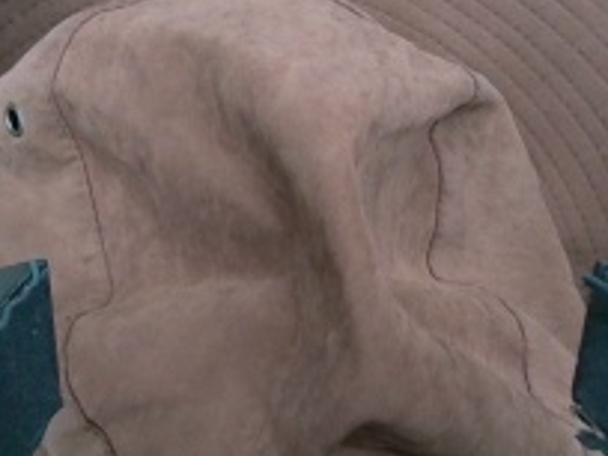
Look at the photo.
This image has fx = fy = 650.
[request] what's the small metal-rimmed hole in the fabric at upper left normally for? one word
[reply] ventilation
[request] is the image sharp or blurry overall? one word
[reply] blurry
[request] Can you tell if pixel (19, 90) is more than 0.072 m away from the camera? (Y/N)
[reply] Y
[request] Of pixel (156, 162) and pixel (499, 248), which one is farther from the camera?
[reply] Pixel (499, 248)
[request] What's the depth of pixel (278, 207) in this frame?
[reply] 0.129 m
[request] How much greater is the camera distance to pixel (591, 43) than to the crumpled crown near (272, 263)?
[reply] 0.109 m
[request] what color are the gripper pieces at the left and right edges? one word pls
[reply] teal
